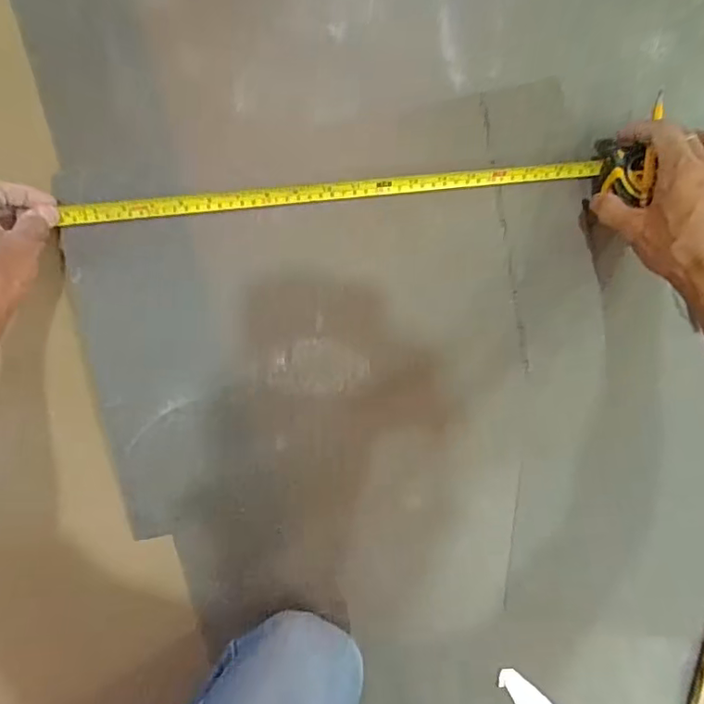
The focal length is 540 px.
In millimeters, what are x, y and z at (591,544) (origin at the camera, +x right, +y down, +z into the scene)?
(229, 183, 515)

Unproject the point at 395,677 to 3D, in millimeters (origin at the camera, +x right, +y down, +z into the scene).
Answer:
(43, 328, 544)

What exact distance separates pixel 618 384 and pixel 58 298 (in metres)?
0.53

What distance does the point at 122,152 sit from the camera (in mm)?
508

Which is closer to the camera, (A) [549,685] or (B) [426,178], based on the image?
(B) [426,178]

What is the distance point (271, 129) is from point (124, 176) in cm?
14.7

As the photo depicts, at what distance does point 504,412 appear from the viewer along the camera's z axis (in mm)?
505

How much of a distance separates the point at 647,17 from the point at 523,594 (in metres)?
0.54

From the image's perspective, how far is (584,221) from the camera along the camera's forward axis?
488 mm

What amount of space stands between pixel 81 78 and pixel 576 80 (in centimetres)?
44.9

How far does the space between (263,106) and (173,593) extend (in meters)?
0.47

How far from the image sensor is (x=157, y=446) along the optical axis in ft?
1.65

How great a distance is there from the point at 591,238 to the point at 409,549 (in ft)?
1.11

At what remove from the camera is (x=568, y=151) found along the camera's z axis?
18.87 inches

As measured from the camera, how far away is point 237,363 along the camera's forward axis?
1.638ft

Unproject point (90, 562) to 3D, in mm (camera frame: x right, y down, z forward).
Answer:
(-251, 202, 517)

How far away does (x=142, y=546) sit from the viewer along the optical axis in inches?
20.63

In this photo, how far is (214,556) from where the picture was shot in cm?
51.4

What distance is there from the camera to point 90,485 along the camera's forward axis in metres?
0.53
